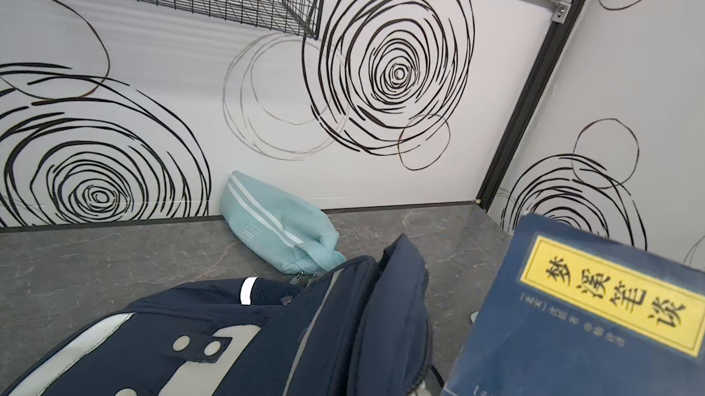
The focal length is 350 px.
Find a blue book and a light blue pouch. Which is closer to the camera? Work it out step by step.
Blue book: pixel (658, 384), depth ≈ 17.5 cm
Light blue pouch: pixel (277, 222), depth ≈ 53.7 cm
Comparison: 17.5 < 53.7
Answer: blue book
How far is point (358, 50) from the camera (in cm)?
56.8
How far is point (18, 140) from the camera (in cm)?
45.5
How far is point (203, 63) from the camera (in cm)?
49.4
